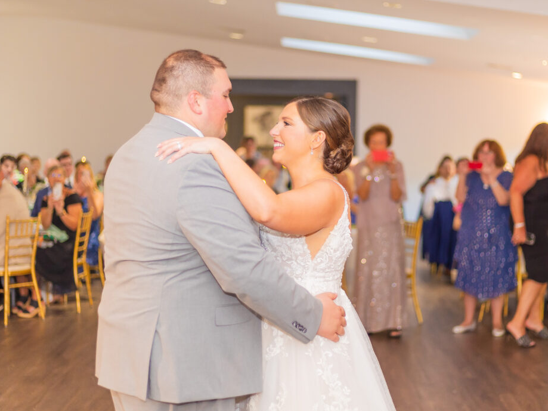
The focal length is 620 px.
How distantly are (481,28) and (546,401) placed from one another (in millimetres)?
4715

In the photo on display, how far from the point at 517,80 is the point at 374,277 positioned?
8213 millimetres

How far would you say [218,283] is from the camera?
165cm

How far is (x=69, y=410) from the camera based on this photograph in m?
3.55

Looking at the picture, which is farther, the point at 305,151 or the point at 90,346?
the point at 90,346

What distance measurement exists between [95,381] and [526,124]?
33.9 ft

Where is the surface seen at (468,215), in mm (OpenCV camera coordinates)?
(1707, 89, 5507)

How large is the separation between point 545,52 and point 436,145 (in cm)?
403

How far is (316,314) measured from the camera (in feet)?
5.62

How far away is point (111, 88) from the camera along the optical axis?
1180 cm

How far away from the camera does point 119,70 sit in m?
11.8

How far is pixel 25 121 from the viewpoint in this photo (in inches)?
440

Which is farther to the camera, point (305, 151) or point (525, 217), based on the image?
point (525, 217)

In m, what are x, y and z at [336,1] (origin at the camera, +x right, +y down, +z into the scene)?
(0.71, -2.32, 7.12)

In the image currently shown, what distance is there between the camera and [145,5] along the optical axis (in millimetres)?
9124

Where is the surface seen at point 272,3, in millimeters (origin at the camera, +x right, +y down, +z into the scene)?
(-16, -2534, 7843)

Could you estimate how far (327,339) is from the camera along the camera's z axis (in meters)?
1.95

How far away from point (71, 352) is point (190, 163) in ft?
11.9

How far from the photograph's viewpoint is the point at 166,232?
1.57 metres

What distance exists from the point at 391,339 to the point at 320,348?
3459 millimetres

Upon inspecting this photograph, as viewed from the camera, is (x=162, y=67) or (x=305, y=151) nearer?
(x=162, y=67)

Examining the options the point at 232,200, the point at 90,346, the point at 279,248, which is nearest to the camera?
the point at 232,200

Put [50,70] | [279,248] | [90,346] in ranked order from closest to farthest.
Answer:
[279,248] < [90,346] < [50,70]
